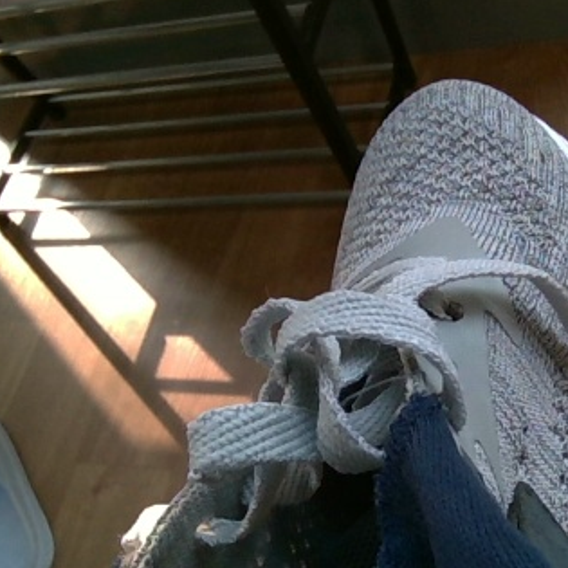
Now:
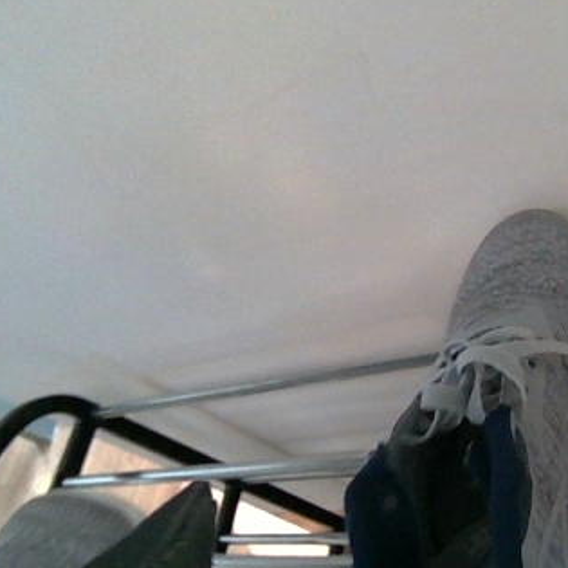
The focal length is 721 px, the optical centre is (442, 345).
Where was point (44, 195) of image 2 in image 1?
out of view
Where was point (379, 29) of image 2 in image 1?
out of view
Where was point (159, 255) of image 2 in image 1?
out of view
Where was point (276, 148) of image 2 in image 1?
out of view
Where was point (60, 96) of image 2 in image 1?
out of view
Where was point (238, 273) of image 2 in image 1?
out of view
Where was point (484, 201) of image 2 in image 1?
out of view
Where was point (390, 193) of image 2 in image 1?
out of view
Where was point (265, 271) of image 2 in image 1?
out of view
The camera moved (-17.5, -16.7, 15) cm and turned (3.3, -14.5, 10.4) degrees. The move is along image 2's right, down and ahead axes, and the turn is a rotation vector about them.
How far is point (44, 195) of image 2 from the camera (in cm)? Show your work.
Match in image 1: out of view, so can't triangulate
Depth by eye: about 37.1 cm
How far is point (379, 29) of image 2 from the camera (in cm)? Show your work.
Match in image 1: out of view, so can't triangulate
Depth by eye: about 26.0 cm
